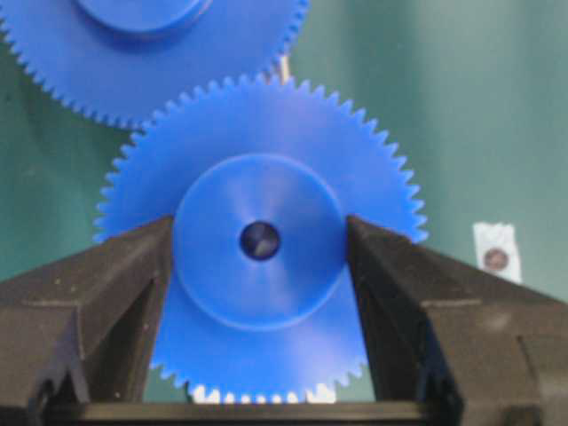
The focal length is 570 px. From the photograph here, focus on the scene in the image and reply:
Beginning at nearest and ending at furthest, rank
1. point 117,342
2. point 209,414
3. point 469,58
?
point 209,414 < point 117,342 < point 469,58

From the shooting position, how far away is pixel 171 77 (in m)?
0.140

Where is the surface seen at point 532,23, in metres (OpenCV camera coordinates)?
(0.090, -0.065, 0.195)

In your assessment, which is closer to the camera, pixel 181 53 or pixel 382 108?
pixel 181 53

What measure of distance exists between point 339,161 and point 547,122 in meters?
0.092

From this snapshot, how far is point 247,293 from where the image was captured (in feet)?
0.487

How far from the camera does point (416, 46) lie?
0.199 meters

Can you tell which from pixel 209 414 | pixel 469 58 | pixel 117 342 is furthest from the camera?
pixel 469 58

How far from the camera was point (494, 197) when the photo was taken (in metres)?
0.205

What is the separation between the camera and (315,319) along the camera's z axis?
153 mm

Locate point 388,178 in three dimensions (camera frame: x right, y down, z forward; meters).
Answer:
(0.032, -0.008, 0.156)

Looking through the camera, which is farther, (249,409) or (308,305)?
(308,305)

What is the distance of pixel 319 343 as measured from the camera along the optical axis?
0.154 metres

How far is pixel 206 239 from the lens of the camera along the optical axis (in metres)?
0.147

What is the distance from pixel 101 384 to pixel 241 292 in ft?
0.149

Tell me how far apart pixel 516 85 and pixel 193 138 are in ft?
0.392

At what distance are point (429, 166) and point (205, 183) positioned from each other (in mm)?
95

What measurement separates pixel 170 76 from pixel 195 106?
15 millimetres

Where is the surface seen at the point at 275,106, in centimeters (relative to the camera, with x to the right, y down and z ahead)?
(0.0, -2.8, 15.3)

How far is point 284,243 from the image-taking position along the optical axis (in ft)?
0.481

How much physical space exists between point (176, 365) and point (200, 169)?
54 mm

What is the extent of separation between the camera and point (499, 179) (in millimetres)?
204

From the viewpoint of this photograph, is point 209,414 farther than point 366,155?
No
